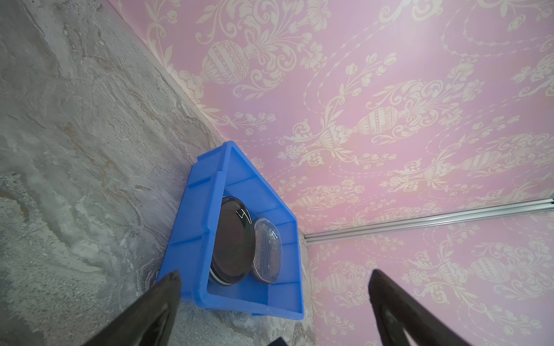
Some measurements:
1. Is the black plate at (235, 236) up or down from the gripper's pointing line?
down
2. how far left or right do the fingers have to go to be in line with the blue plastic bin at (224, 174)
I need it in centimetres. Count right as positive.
-8.2
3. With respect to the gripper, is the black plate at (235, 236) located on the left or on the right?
left
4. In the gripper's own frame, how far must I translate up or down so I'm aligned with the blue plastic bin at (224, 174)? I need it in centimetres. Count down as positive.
5.9
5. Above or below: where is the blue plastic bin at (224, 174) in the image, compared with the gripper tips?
above
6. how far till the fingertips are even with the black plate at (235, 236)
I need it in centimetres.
23.6
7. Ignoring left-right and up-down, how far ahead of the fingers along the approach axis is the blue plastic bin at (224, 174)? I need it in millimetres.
213
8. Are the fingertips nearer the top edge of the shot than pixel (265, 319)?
yes
